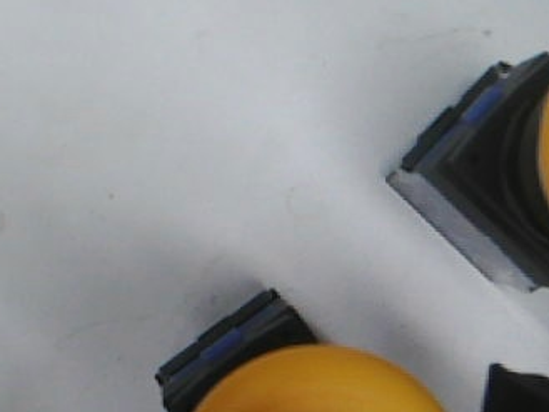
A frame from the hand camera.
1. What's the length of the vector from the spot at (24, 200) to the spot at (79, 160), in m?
about 0.015 m
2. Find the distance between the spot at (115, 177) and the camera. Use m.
about 0.175 m
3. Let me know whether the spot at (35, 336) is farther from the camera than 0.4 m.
no
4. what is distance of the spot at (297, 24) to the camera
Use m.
about 0.182 m
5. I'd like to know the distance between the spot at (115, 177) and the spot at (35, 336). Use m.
about 0.038 m
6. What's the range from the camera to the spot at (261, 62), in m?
about 0.181 m
